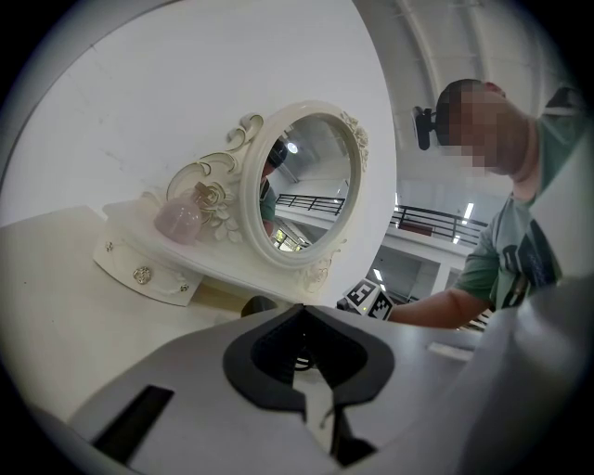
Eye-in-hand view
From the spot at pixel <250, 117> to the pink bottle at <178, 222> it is 28.6 cm.
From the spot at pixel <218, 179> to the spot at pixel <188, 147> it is 9.5 cm.
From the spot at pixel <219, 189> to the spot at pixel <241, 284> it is 20.4 cm.
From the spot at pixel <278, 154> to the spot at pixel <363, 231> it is 67.3 cm.
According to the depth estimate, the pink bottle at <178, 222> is 18.2 cm from the camera.
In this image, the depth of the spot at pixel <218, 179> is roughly 27.0 cm.
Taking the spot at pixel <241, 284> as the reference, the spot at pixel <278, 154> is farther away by 12.7 cm.
